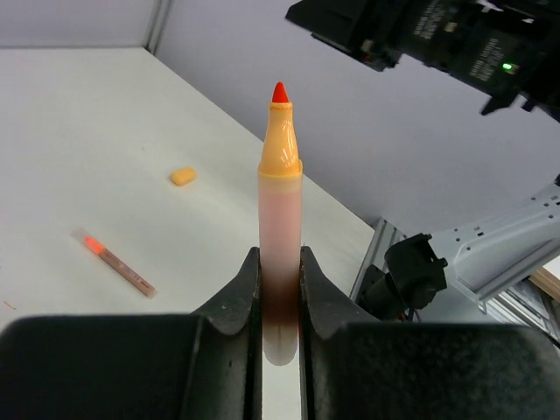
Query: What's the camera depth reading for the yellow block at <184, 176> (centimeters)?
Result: 55.2 cm
